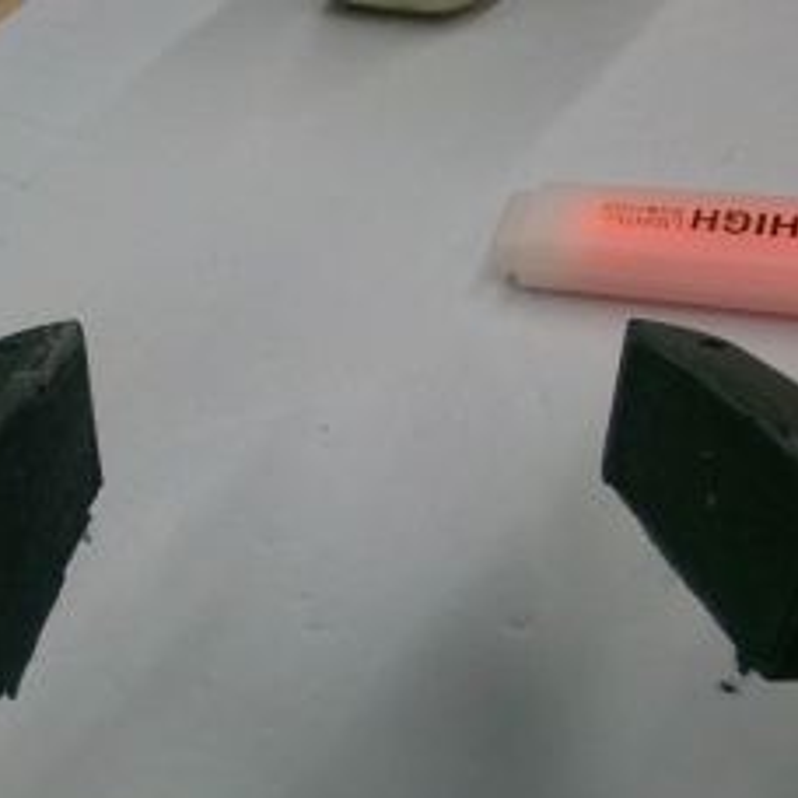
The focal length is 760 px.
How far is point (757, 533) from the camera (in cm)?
8.0
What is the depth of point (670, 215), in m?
0.15
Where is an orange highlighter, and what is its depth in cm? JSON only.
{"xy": [782, 260], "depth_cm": 14.1}
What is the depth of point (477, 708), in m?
0.12
